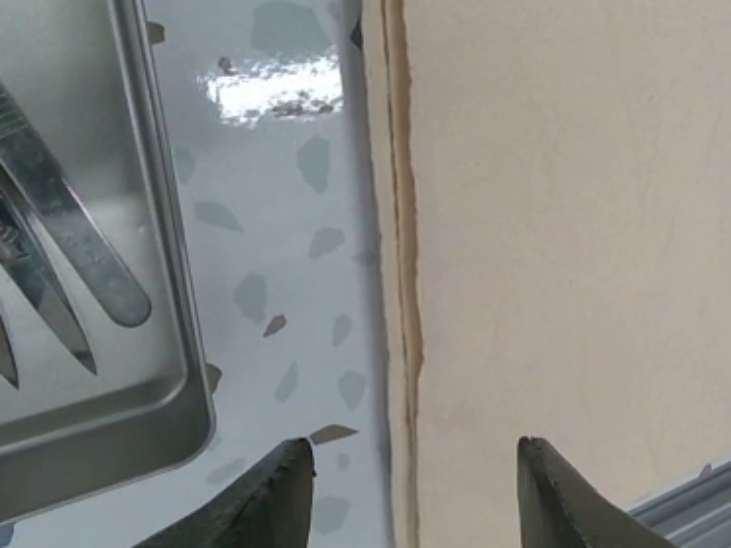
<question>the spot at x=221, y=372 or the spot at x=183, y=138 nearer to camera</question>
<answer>The spot at x=183, y=138.</answer>
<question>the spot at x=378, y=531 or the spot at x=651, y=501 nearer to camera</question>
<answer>The spot at x=378, y=531.</answer>
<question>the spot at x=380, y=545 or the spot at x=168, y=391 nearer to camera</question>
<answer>The spot at x=168, y=391.</answer>
